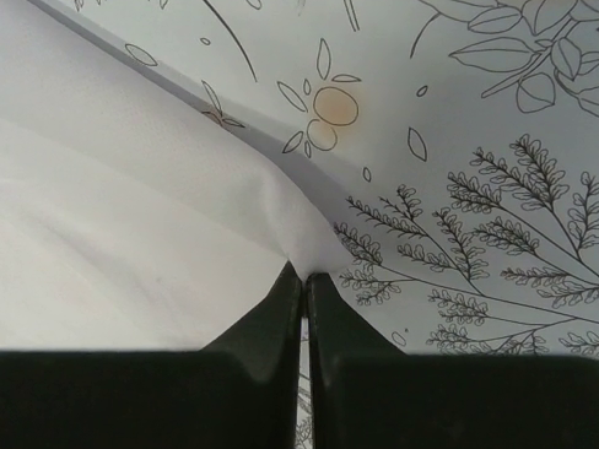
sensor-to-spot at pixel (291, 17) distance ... 0.12 m
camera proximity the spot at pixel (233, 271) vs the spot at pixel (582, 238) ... The spot at pixel (582, 238)
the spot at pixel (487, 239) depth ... 0.14 m
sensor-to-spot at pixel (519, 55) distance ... 0.11 m
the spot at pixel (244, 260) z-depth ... 0.17 m
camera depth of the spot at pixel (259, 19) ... 0.12 m
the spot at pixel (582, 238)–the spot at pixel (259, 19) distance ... 0.10 m
